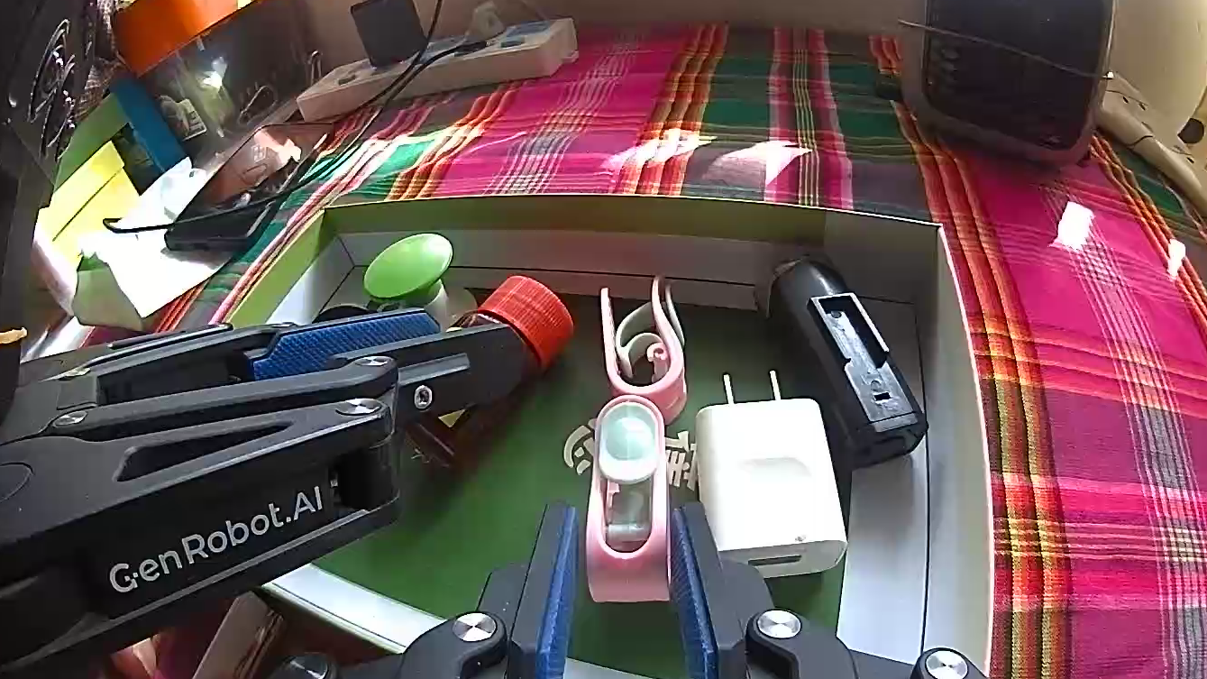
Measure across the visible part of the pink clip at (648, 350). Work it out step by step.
Physical span: about 2.2 cm
Opposite edges: (604, 353), (682, 348)
Span in the image = sqrt((682 - 604)^2 + (353 - 348)^2) = 78 px
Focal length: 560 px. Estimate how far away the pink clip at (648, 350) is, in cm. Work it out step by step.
Distance = focal length * physical span / span in the image = 560 * 2.2 / 78 = 15.8 cm
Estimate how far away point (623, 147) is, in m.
0.265
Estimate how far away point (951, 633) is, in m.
0.096
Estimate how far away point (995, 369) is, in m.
0.154
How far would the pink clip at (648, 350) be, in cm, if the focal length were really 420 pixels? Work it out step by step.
Distance = focal length * physical span / span in the image = 420 * 2.2 / 78 = 11.8 cm
